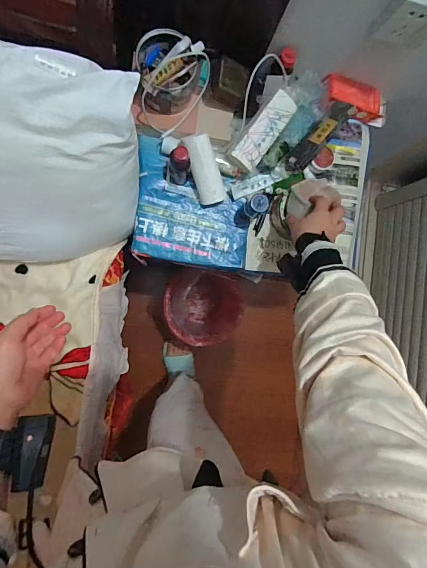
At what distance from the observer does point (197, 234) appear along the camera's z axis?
0.720 m

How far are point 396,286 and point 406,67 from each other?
64.5 centimetres

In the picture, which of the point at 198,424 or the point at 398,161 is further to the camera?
the point at 398,161

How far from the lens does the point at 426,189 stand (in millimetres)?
1063

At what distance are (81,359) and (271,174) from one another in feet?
1.771

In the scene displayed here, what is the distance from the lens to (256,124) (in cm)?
65.5

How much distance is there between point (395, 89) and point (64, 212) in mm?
1020

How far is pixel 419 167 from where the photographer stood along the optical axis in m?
1.068

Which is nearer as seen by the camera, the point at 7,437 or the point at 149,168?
the point at 7,437

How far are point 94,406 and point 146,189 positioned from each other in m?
0.480

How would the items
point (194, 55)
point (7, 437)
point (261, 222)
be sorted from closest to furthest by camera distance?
point (7, 437), point (194, 55), point (261, 222)

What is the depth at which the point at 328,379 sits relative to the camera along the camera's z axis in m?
0.321

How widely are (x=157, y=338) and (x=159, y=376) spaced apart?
126 millimetres

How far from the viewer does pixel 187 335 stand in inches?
41.72

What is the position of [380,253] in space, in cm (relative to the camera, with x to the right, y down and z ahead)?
(57.2, -10.6, 120.1)

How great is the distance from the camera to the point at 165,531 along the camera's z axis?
28.8 cm

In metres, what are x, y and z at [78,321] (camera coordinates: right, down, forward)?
(-0.271, 0.075, 0.750)

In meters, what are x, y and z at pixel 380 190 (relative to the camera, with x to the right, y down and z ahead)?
(0.590, -0.330, 1.232)

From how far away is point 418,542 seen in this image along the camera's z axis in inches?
7.41

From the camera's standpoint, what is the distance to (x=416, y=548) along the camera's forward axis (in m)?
0.186

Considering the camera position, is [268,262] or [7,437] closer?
[7,437]

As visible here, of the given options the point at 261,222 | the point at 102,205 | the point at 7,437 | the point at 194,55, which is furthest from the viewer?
the point at 261,222

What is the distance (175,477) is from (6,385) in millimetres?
224
